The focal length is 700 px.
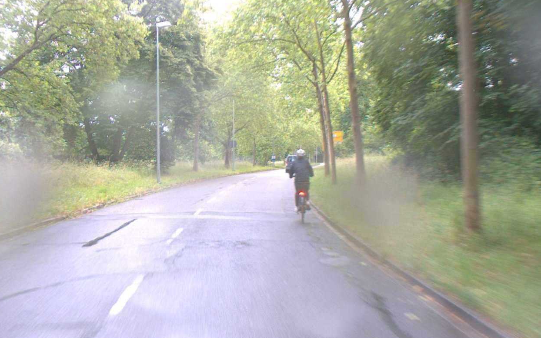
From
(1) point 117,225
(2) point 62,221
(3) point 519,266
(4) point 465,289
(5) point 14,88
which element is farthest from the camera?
(5) point 14,88

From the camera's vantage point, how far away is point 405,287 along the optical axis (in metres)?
8.95

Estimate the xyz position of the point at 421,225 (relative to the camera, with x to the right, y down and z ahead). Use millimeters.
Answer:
(2873, 1027, 13598)

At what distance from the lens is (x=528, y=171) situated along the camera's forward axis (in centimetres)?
1910

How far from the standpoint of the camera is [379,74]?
1209 inches

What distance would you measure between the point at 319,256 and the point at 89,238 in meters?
5.28

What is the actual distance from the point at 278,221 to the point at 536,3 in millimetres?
9577

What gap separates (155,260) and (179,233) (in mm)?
3724

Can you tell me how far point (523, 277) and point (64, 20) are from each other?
2800 centimetres

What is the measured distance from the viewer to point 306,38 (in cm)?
3708

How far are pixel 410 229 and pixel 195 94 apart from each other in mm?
38653

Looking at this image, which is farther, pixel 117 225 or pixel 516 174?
pixel 516 174

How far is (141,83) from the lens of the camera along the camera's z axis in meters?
48.9

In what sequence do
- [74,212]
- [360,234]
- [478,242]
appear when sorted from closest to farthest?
[478,242]
[360,234]
[74,212]

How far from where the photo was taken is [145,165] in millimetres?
55896

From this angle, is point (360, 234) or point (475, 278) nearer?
point (475, 278)

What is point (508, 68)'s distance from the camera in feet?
78.8

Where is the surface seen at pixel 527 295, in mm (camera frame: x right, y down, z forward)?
(2606, 1222, 7306)

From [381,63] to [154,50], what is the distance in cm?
2310

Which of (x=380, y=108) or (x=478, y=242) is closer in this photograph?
(x=478, y=242)

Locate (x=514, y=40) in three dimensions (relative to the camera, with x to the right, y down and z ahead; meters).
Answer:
(8.17, -4.11, 23.98)

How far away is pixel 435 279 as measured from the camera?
28.3 feet

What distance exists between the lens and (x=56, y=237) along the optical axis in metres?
14.7
